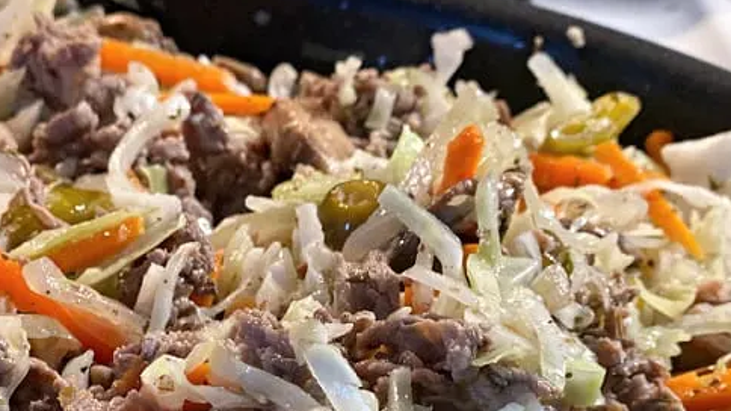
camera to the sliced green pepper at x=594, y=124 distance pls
369 mm.
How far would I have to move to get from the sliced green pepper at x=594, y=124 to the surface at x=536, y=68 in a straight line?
22 mm.
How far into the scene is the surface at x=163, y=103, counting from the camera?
357 mm.
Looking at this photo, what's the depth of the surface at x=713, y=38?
478 mm.
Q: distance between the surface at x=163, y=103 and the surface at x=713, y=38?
182 mm.
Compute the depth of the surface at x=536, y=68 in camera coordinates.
382 mm.
